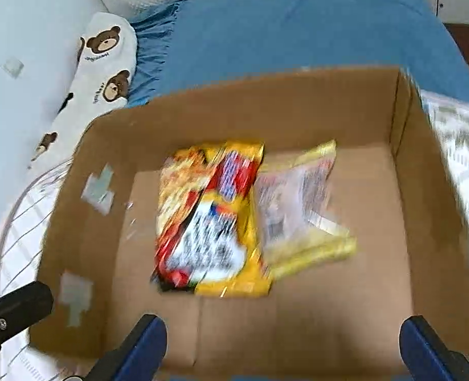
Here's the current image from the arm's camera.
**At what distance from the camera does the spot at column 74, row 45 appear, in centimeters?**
125.6 centimeters

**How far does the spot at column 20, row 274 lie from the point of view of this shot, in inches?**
15.9 inches

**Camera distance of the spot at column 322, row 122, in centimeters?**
33.9 centimeters

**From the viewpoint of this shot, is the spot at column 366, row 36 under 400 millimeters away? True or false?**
false

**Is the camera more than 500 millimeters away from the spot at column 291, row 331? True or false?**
false

